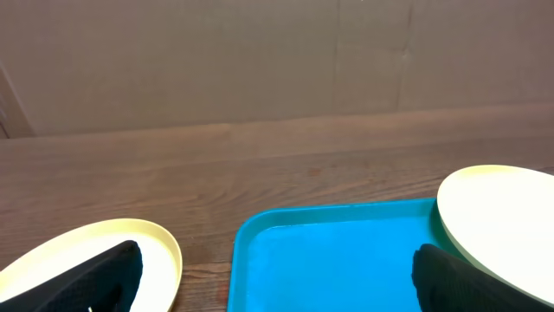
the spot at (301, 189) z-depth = 16 inches
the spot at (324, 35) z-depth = 22 inches
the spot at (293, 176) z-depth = 17 inches
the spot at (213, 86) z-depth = 23 inches
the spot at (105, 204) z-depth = 15 inches
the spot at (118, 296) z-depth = 3 inches
